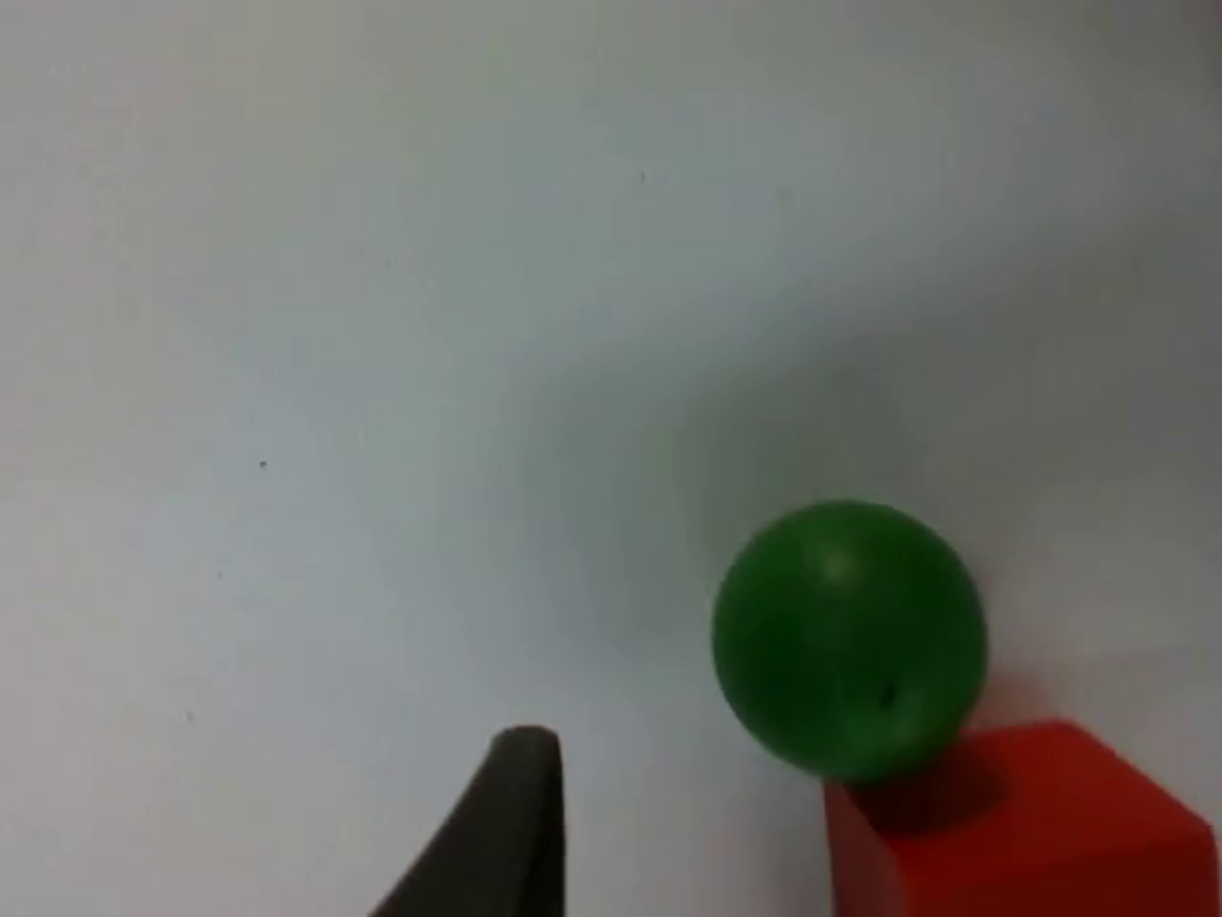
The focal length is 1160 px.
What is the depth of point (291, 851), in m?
0.217
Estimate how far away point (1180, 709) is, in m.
0.230
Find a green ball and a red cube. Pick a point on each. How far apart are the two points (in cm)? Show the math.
Green ball: pixel (850, 639), depth ≈ 17.8 cm
Red cube: pixel (1020, 831), depth ≈ 18.3 cm
Offset across the image ≈ 4.1 cm
Depth offset = 18.3 - 17.8 = 0.5 cm
Distance = √(offset across the image² + depth offset²) = √(4.1² + 0.5²) = 4.1 cm
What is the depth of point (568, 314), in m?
0.209
